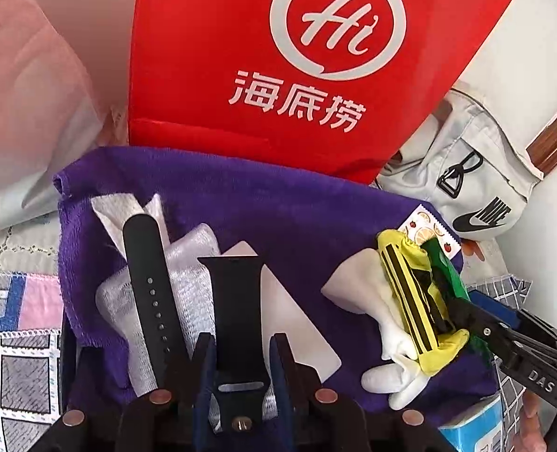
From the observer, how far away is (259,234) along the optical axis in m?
0.215

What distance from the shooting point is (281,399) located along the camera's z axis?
8.2 centimetres

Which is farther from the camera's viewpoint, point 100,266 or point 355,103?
point 355,103

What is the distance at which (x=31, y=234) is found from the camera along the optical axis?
0.475ft

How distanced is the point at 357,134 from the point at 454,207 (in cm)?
17.4

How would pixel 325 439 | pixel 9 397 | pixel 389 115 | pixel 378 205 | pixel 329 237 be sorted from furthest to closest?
pixel 378 205 > pixel 329 237 > pixel 389 115 > pixel 9 397 > pixel 325 439

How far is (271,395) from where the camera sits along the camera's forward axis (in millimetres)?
110

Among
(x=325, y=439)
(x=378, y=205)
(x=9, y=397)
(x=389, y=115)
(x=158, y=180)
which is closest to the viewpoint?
(x=325, y=439)

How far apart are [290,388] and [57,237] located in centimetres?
17.7

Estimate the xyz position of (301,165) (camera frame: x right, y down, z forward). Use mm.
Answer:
(20, -50, 236)

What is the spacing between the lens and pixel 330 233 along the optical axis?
0.247 m

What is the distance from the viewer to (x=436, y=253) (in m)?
0.215

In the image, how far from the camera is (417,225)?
10.88 inches

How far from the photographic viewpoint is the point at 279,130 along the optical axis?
0.204 metres

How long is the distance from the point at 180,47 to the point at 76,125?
0.083 meters

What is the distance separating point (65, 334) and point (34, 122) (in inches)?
4.57

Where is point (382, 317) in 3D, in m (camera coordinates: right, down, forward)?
(0.069, 0.057, 0.172)

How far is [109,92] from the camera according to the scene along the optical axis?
0.549ft

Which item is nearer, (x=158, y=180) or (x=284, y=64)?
(x=284, y=64)

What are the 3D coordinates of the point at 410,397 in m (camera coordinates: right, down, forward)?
(0.100, 0.118, 0.166)

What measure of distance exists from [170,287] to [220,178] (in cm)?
9.4

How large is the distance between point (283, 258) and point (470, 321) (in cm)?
15.0

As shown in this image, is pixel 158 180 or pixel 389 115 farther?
pixel 389 115
